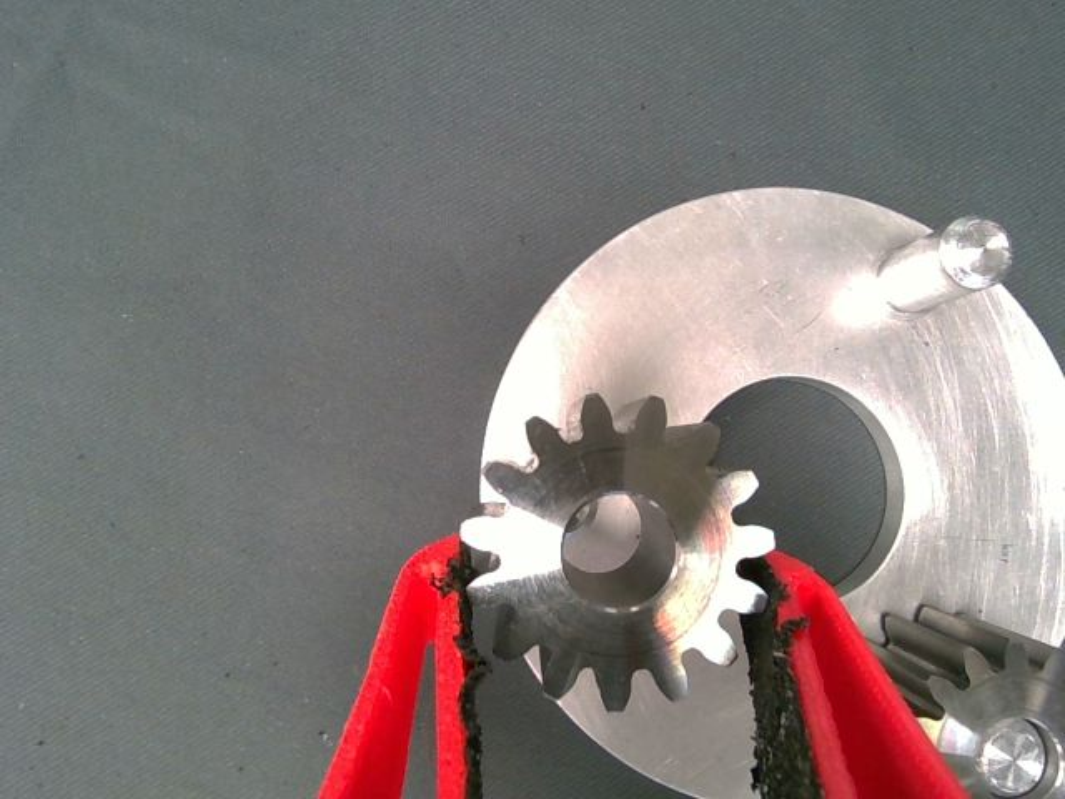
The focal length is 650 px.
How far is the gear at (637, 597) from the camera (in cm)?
8.4
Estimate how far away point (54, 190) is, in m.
0.136
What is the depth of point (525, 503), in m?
0.085
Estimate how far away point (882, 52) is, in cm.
14.9
